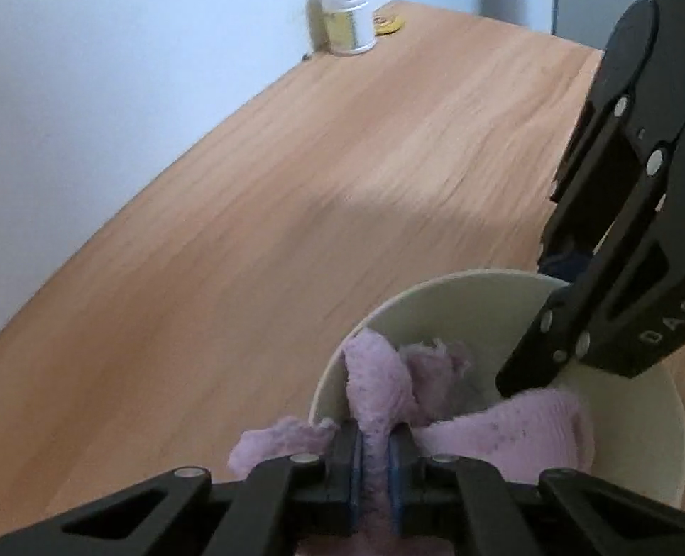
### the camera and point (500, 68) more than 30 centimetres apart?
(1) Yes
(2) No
1

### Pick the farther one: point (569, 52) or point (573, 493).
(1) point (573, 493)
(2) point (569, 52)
2

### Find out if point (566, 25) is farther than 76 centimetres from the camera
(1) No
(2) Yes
1

